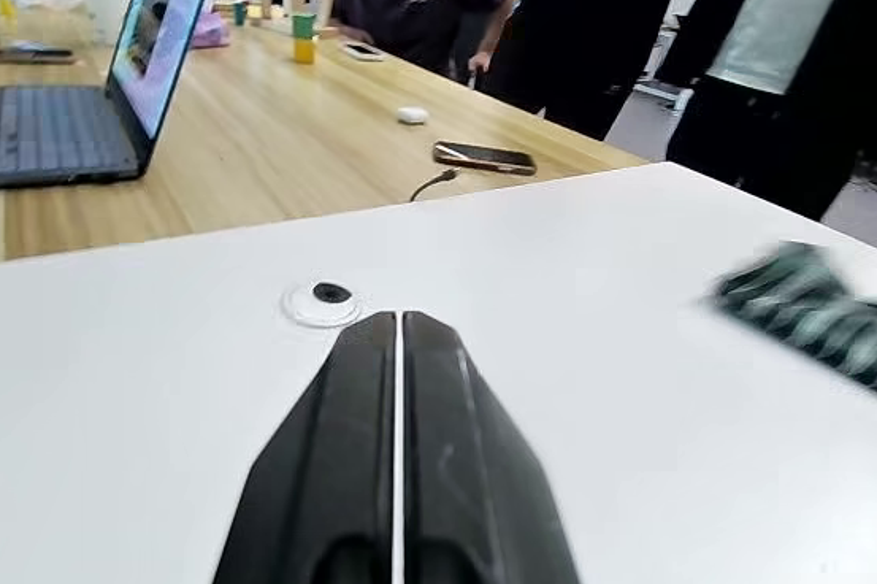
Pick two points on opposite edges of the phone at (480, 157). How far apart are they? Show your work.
True span: about 14.2 cm
Opposite edges: (433, 150), (535, 166)
Apparent span = sqrt((535 - 433)^2 + (166 - 150)^2) = 103 px
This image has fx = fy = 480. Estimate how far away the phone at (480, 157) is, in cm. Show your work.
Distance from the camera = focal length * true span / apparent span = 480 * 14.2 / 103 = 66.2 cm
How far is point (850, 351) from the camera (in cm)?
34.1
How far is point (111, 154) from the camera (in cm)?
48.3
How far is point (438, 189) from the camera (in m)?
0.55
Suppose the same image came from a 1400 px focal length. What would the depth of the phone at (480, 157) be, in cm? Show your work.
Distance from the camera = focal length * true span / apparent span = 1400 * 14.2 / 103 = 193.0 cm
